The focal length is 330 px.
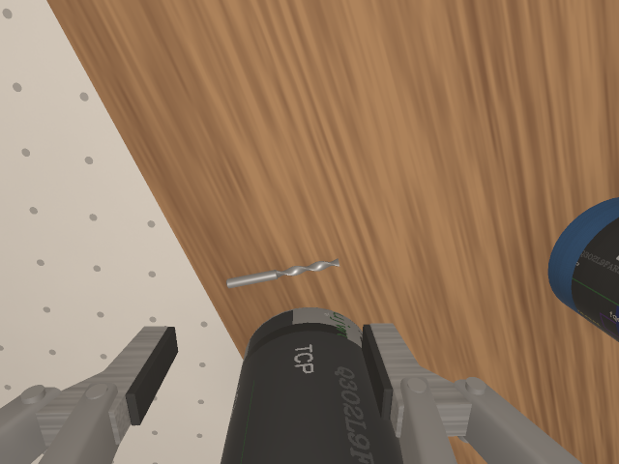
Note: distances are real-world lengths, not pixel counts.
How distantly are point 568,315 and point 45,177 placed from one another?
10.15 inches

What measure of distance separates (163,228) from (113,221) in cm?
2.2

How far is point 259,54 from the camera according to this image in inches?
5.11

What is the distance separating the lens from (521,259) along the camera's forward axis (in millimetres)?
163

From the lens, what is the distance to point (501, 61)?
134 mm

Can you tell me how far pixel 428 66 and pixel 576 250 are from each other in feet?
0.342

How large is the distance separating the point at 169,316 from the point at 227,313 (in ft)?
0.094

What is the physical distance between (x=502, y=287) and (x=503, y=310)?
0.014 meters

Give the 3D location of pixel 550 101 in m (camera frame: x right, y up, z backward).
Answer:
(0.101, 0.054, -0.139)

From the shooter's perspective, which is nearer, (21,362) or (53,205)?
(53,205)

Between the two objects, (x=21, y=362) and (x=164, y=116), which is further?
(x=21, y=362)

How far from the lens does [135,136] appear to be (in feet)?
0.452

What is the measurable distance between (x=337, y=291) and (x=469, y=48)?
0.118 m

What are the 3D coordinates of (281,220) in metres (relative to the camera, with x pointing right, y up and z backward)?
(-0.013, 0.005, -0.152)

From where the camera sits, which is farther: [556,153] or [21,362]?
[21,362]

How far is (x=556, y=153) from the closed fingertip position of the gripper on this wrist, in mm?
144

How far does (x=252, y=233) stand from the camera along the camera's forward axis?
15.3 cm

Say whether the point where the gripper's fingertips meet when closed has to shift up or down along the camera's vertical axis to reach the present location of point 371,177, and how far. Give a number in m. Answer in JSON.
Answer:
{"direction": "up", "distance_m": 0.060}

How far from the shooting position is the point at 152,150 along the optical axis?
140 mm

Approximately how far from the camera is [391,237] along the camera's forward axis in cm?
15.6

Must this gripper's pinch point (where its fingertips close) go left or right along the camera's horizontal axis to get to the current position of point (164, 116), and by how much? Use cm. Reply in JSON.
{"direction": "left", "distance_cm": 4.5}

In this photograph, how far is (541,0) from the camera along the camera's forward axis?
127 mm

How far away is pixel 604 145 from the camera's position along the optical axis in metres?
0.146

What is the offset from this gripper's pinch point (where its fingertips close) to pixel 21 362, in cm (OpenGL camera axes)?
(-13.4, -3.0, -5.7)

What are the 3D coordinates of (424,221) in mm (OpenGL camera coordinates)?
(53, 5, -154)
